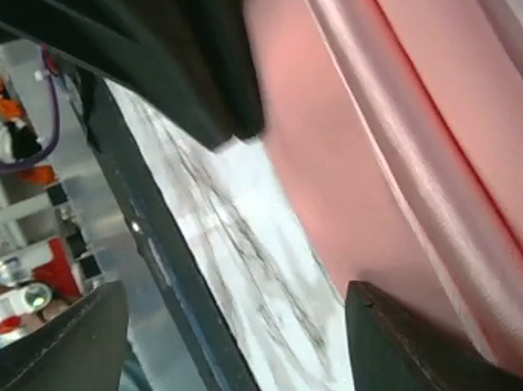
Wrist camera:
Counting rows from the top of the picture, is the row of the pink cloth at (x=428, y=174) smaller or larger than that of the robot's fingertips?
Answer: smaller
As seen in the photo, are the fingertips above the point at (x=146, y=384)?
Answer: yes
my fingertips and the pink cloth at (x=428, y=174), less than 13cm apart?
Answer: yes
